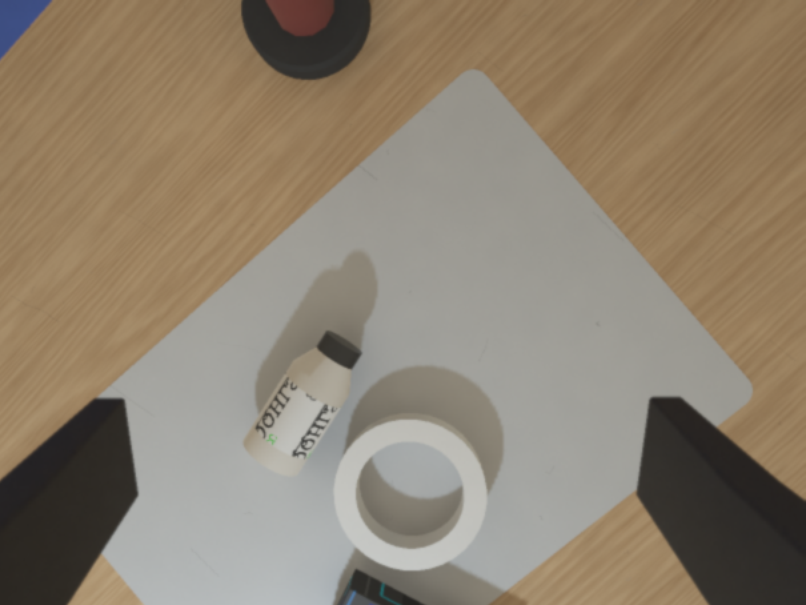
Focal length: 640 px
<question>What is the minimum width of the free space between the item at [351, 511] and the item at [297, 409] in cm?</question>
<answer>2</answer>
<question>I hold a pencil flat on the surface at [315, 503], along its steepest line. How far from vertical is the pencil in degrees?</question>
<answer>90</answer>
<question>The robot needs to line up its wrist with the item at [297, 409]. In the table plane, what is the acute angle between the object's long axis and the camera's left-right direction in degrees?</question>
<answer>57</answer>
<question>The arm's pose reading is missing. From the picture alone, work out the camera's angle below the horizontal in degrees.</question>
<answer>87</answer>
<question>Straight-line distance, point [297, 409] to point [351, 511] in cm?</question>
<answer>9</answer>
